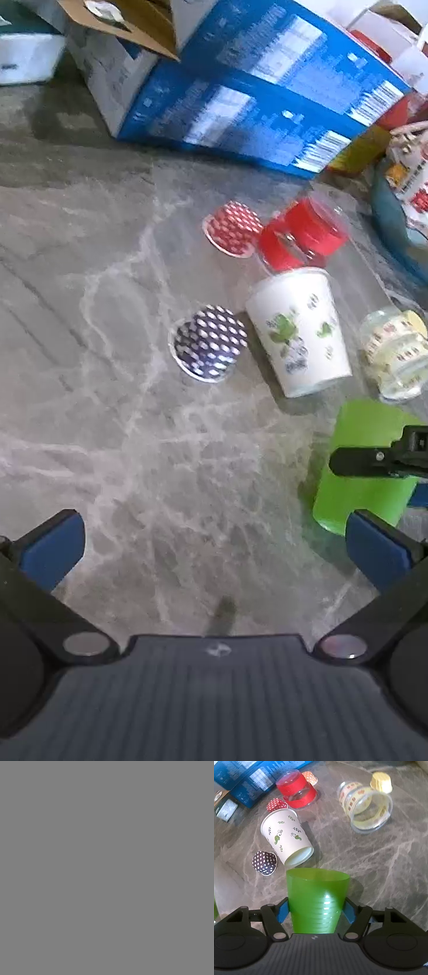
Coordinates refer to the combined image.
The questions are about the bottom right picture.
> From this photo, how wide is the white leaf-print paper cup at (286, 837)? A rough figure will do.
5 centimeters
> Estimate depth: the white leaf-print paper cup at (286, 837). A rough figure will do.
16 centimeters
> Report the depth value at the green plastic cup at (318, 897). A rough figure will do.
10 centimeters
